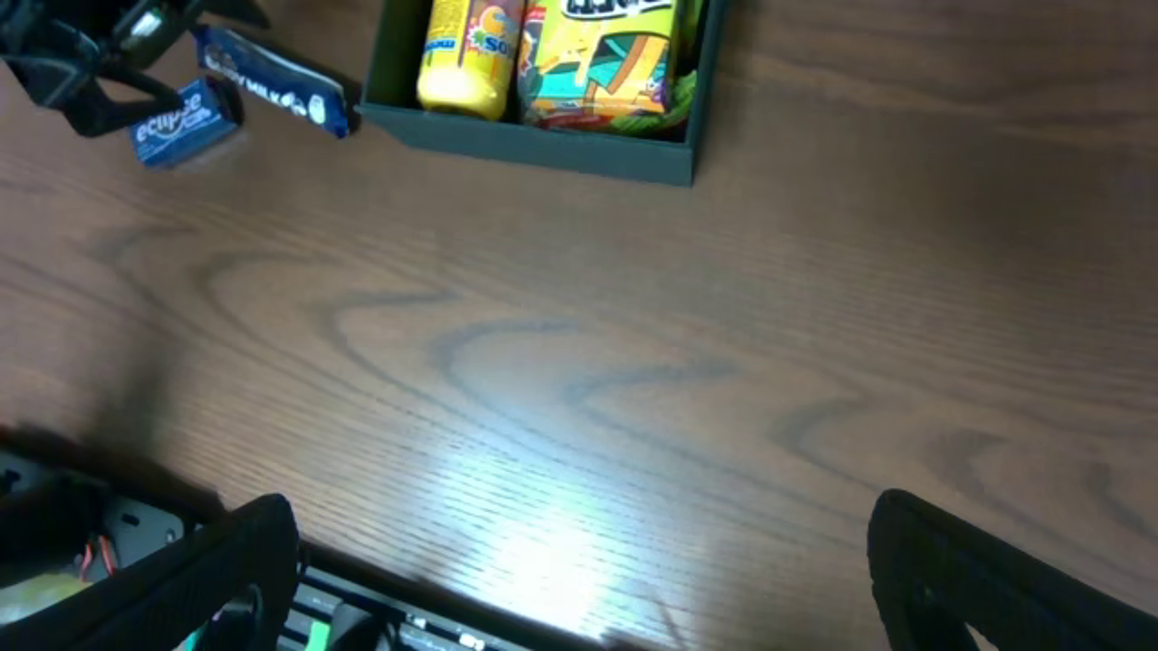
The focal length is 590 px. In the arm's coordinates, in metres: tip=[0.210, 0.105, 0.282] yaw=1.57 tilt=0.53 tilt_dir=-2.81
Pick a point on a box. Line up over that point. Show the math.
Box: at (621, 156)
Going straight down, the gripper lands at: (658, 406)
Error right in the picture ≈ -0.019 m
Error up in the picture ≈ 0.150 m
Picture right, in the arm's axes = (cos(yaw), sin(yaw)) = (cos(1.57), sin(1.57)) = (0.001, 1.000)
Picture up, in the arm's axes = (-sin(yaw), cos(yaw)) = (-1.000, 0.001)
Move = error right · picture right + error up · picture up = -0.019 · (0.001, 1.000) + 0.150 · (-1.000, 0.001) = (-0.150, -0.019) m
Target = tip + move = (0.210, 0.105) + (-0.150, -0.019) = (0.060, 0.086) m
Length of the move = √((-0.150)² + (-0.019)²) = 0.151 m
Lined up before the move (within 0.02 m)? 0.151 ≥ 0.02, so no
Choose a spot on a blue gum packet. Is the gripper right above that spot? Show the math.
Blue gum packet: at (279, 80)
Going straight down, the gripper lands at: (658, 406)
Error right in the picture ≈ -0.263 m
Error up in the picture ≈ 0.226 m
Picture right, in the arm's axes = (cos(yaw), sin(yaw)) = (cos(1.57), sin(1.57)) = (0.001, 1.000)
Picture up, in the arm's axes = (-sin(yaw), cos(yaw)) = (-1.000, 0.001)
Move = error right · picture right + error up · picture up = -0.263 · (0.001, 1.000) + 0.226 · (-1.000, 0.001) = (-0.226, -0.263) m
Target = tip + move = (0.210, 0.105) + (-0.226, -0.263) = (-0.016, -0.158) m
Length of the move = √((-0.226)² + (-0.263)²) = 0.347 m
Lined up (within 0.02 m)? 0.347 ≥ 0.02, so no
